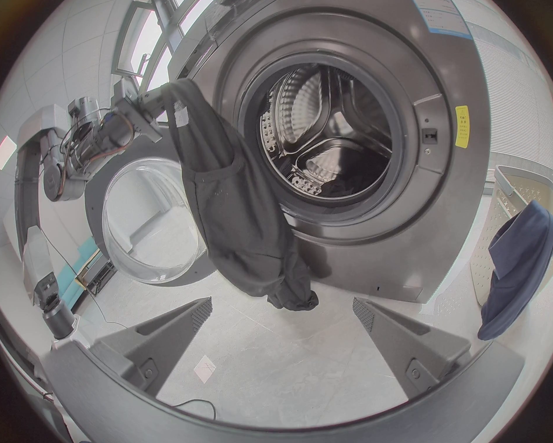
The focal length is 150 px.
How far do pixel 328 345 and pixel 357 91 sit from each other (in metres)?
0.740

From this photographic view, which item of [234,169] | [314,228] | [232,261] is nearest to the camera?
[234,169]

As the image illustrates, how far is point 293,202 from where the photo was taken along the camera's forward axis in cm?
37.8

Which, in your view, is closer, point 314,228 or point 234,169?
point 234,169

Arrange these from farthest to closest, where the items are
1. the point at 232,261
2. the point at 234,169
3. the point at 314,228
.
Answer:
the point at 314,228 → the point at 232,261 → the point at 234,169

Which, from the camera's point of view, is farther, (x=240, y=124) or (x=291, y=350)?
(x=291, y=350)

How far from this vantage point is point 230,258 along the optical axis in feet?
0.850

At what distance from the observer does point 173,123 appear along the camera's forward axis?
0.152 m

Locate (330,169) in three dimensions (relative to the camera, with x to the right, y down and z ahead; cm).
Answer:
(19.9, -19.4, 53.2)

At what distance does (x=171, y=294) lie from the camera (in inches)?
30.40

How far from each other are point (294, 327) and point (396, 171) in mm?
507

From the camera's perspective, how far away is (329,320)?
414 millimetres

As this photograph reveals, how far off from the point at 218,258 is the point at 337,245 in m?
0.267

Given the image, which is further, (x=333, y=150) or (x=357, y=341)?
(x=333, y=150)

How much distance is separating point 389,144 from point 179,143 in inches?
21.14

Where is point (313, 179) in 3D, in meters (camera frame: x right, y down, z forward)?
(0.140, -0.160, 0.562)

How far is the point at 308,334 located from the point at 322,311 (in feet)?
0.287

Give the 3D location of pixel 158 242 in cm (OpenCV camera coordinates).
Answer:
(-30.8, 5.5, 33.7)

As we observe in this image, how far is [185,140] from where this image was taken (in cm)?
16.5

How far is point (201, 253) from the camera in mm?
387

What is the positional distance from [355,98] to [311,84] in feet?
0.496

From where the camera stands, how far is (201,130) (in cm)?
16.5

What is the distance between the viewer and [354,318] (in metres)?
0.384
